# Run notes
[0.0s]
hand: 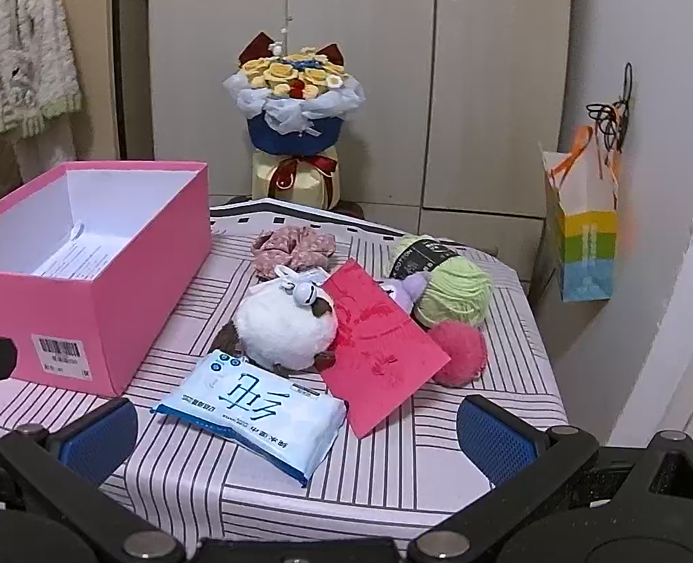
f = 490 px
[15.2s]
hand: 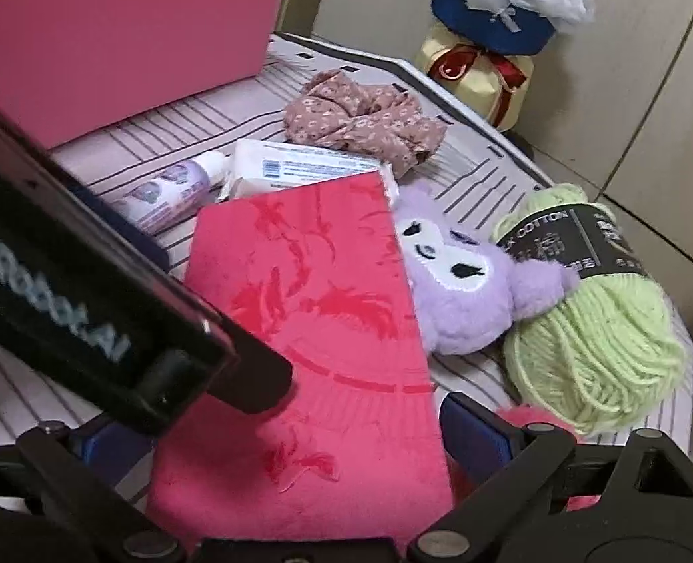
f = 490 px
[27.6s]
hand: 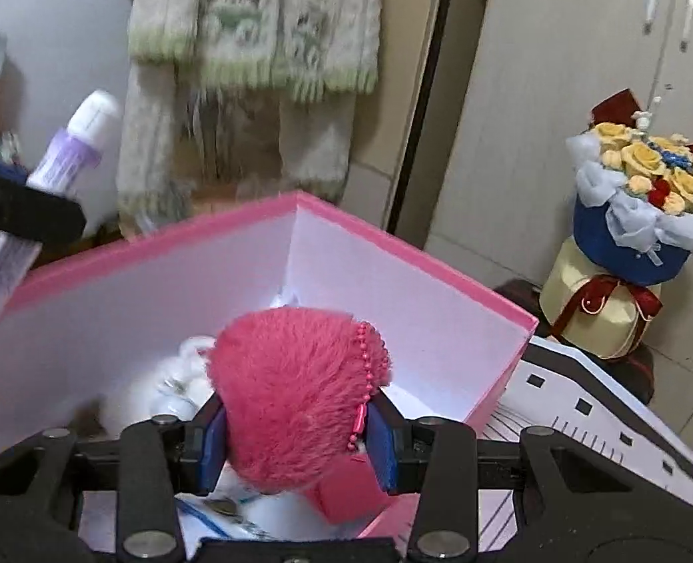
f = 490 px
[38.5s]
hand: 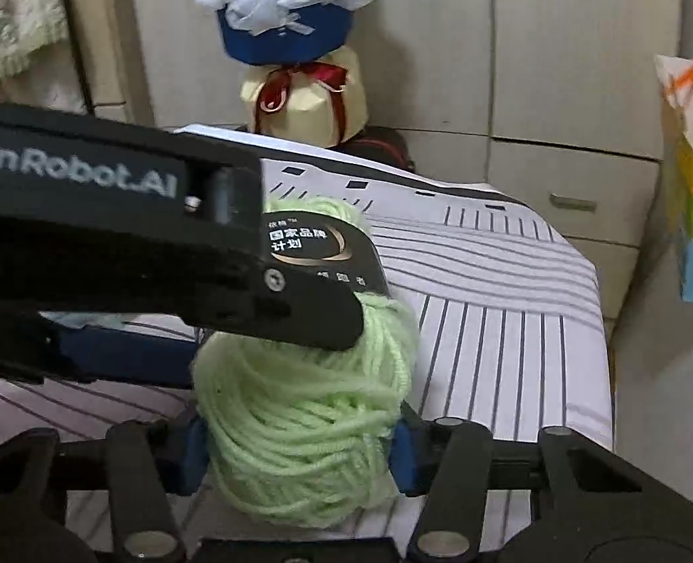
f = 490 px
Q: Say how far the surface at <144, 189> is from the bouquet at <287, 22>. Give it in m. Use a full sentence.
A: A straight line from the surface at <144, 189> to the bouquet at <287, 22> would be 0.632 m long.
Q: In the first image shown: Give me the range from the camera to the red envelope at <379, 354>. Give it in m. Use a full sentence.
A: The red envelope at <379, 354> sits 0.397 m from the camera.
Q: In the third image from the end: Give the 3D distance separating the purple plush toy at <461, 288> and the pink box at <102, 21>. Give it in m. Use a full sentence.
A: The estimated distance from the pink box at <102, 21> to the purple plush toy at <461, 288> is 0.216 m.
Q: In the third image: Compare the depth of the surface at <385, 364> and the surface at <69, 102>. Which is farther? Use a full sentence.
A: In terms of distance to the camera, between the surface at <385, 364> and the surface at <69, 102> the larger belongs to the surface at <69, 102>.
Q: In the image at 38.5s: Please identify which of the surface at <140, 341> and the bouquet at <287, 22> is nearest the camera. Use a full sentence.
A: Comparing the surface at <140, 341> and the bouquet at <287, 22>, the smaller distance from the camera belongs to the surface at <140, 341>.
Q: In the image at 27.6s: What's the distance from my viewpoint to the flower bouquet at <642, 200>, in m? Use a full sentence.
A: The distance between the lens and the flower bouquet at <642, 200> is 0.572 m.
